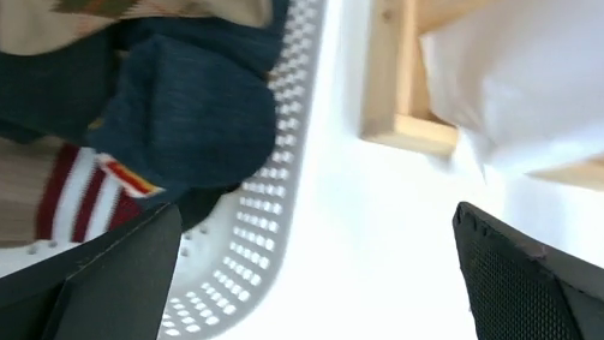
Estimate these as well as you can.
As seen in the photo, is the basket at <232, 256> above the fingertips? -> No
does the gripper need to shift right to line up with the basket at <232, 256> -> No
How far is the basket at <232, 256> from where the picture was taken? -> 13.0 in
